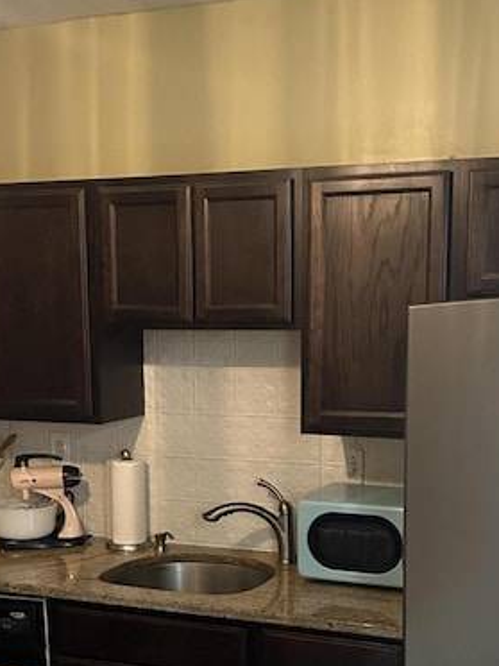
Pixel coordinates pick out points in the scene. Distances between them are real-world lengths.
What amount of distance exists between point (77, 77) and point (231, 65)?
564 mm

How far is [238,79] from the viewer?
384cm

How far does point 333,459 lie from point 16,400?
1062 mm

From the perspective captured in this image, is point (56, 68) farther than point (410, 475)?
Yes

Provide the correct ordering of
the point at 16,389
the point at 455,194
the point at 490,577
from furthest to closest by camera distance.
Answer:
the point at 16,389, the point at 455,194, the point at 490,577

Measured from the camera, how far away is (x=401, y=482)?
11.8 feet

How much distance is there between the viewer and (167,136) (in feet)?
12.9

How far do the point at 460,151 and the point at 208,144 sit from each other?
82 cm

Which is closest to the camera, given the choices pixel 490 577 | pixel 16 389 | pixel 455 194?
pixel 490 577

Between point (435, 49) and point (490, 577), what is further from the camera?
point (435, 49)

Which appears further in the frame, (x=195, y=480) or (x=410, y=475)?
(x=195, y=480)

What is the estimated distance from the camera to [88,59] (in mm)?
4040

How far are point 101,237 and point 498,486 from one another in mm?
1633

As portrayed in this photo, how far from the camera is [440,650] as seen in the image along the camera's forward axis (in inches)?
104

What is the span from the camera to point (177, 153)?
3922 mm

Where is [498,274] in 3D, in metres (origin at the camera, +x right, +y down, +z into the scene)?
(0.67, -0.15, 3.18)

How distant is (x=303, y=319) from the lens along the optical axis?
3413 millimetres

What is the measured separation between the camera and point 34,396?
12.5 feet

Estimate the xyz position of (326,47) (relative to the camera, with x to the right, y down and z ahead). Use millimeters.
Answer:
(235, -862, 3711)

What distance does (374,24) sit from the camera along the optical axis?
3657 millimetres

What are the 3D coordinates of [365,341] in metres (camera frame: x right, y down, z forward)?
(0.33, 0.03, 3.31)

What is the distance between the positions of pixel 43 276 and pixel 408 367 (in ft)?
4.92

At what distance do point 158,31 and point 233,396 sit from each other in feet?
3.96
